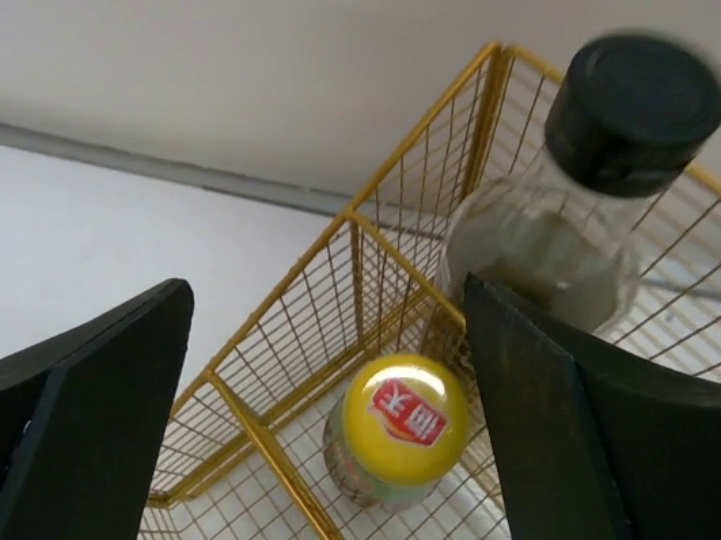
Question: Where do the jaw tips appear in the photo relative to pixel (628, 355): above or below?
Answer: In the photo, the jaw tips are above pixel (628, 355).

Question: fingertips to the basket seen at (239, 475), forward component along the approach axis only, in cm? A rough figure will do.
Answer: Projected onto the approach axis, the distance from the fingertips to the basket seen at (239, 475) comes to 1 centimeter.

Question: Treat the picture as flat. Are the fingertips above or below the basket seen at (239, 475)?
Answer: In the picture, the fingertips are above the basket seen at (239, 475).

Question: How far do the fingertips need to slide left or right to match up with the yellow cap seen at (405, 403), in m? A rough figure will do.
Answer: Centering the tool tip on the yellow cap seen at (405, 403) calls for a sideways translation of 0.02 meters right.

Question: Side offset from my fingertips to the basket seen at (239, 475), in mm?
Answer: With respect to the gripper tips, the lateral displacement of the basket seen at (239, 475) is 63 millimeters left.

